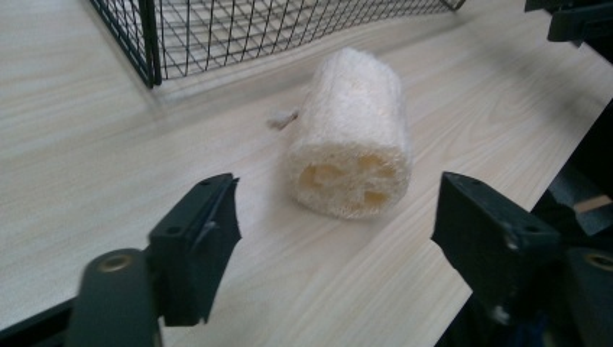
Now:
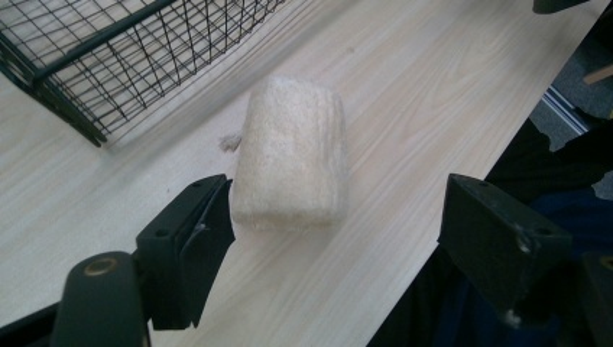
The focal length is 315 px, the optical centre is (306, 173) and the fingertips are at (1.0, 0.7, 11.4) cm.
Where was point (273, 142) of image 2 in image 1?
[347, 92]
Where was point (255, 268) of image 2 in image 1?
[286, 248]
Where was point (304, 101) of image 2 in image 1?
[377, 69]
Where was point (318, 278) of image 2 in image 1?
[357, 277]
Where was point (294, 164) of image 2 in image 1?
[368, 109]
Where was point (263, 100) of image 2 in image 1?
[337, 62]
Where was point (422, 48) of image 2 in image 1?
[458, 93]
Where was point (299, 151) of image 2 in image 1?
[375, 102]
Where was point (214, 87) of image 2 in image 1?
[269, 76]
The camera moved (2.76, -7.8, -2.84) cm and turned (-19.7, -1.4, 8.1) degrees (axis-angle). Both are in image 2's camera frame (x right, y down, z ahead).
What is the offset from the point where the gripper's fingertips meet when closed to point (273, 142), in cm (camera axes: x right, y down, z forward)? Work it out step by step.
In image 1: (347, 92)
Lens distortion: small
Without the rotation = (347, 92) rotated by (19.7, 1.4, -8.1) degrees = (340, -48)
Shift in y = -48 − 142 = -190 px
Pixels from centre = -48 − 173 = -221 px
Depth = (focal length × move down − pixels from centre × move ahead) ÷ shift = (315 × (-7.8) − (-221) × (-2.84)) ÷ (-190) = (-2457 − 627.64) ÷ (-190) = -3084.64 ÷ (-190) = 16.2 cm
Right of the camera = (x − centre x) × depth ÷ focal length = (273 − 306) × 16.2 ÷ 315 = -1.7 cm
Down from the camera = (y − centre y) × depth ÷ focal length = (142 − 173) × 16.2 ÷ 315 = -1.6 cm
Offset = (right, down, depth) − fingertips = (-1.7, -1.6, 16.2) − (1.0, 0.7, 11.4) = (-2.7, -2.3, 4.8) cm
Between the fingers? no
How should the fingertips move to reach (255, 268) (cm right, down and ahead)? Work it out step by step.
In image 1: (286, 248)
Lens distortion: small
Without the rotation = (286, 248) rotated by (19.7, 1.4, -8.1) degrees = (297, 140)
Shift in y = 140 − 268 = -128 px
Pixels from centre = 140 − 173 = -33 px
Depth = (focal length × move down − pixels from centre × move ahead) ÷ shift = (315 × (-7.8) − (-33) × (-2.84)) ÷ (-128) = (-2457 − 93.72) ÷ (-128) = -2550.72 ÷ (-128) = 19.9 cm
Right of the camera = (x − centre x) × depth ÷ focal length = (255 − 306) × 19.9 ÷ 315 = -3.2 cm
Down from the camera = (y − centre y) × depth ÷ focal length = (268 − 173) × 19.9 ÷ 315 = 6.0 cm
Offset = (right, down, depth) − fingertips = (-3.2, 6.0, 19.9) − (1.0, 0.7, 11.4) = (-4.2, 5.3, 8.5) cm
Between the fingers? no
